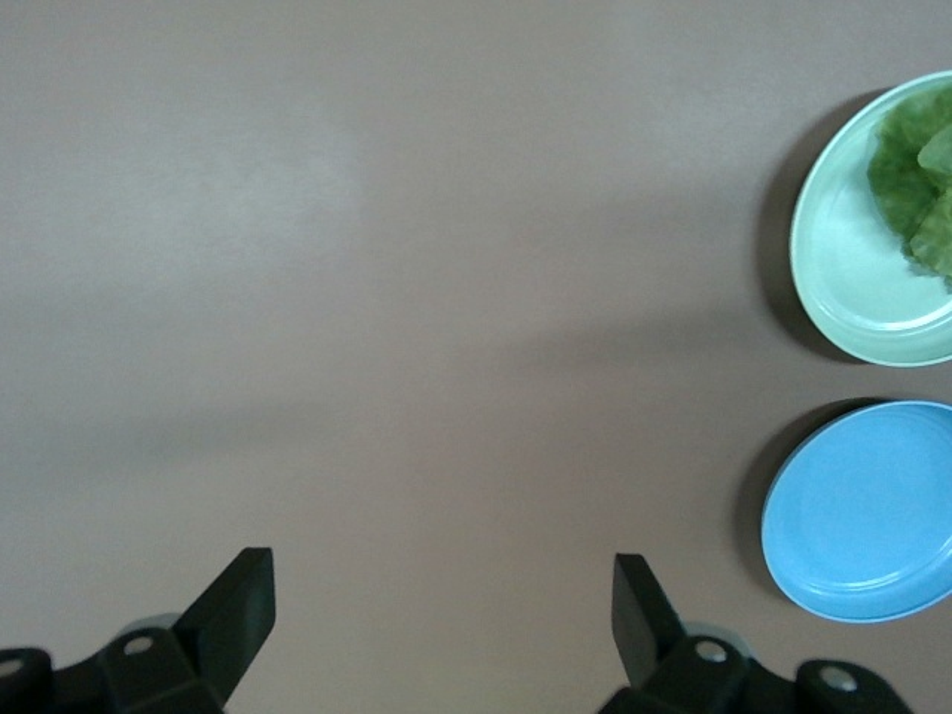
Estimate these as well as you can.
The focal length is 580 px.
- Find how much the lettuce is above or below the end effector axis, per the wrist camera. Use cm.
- up: 17.4 cm
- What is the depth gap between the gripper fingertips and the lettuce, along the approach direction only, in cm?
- ~24.8 cm
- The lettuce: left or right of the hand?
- right
